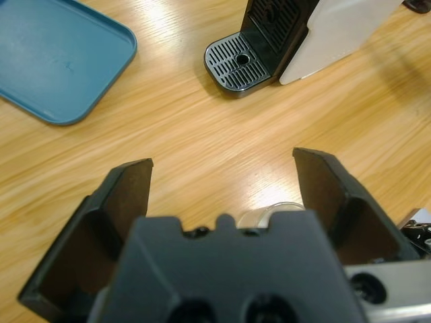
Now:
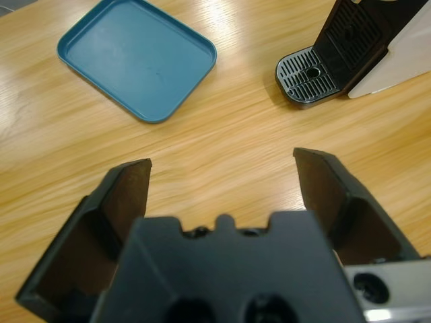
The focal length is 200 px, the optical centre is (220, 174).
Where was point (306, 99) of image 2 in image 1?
[239, 87]
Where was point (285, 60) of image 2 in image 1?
[212, 47]
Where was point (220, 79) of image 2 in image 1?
[145, 69]
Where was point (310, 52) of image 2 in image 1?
[237, 38]
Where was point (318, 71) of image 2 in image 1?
[248, 58]
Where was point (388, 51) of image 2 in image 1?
[308, 30]
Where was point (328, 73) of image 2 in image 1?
[258, 59]
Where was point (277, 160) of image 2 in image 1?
[218, 153]
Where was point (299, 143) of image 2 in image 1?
[238, 133]
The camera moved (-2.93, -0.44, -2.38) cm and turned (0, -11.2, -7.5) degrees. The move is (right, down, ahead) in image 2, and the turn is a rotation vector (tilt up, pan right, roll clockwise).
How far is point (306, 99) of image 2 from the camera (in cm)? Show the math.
In image 1: (239, 87)
Lens distortion: small
Without the rotation = (239, 87) rotated by (0, 11.2, 7.5) degrees = (292, 89)
Disparity in x = 292 − 306 = -14 px
Pixels from centre = 292 − 220 = 72 px
Depth = (focal length × move right − pixels from centre × move ahead) / disparity = (200 × (-2.93) − 72 × (-2.38)) / (-14) = (-586 − (-171.36)) / (-14) = -414.64 / (-14) = 29.6 cm
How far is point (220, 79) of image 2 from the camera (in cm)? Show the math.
In image 1: (145, 69)
Lens distortion: small
Without the rotation = (145, 69) rotated by (0, 11.2, 7.5) degrees = (200, 68)
Disparity in x = 200 − 220 = -20 px
Pixels from centre = 200 − 220 = -20 px
Depth = (focal length × move right − pixels from centre × move ahead) / disparity = (200 × (-2.93) − (-20) × (-2.38)) / (-20) = (-586 − 47.6) / (-20) = -633.6 / (-20) = 31.7 cm
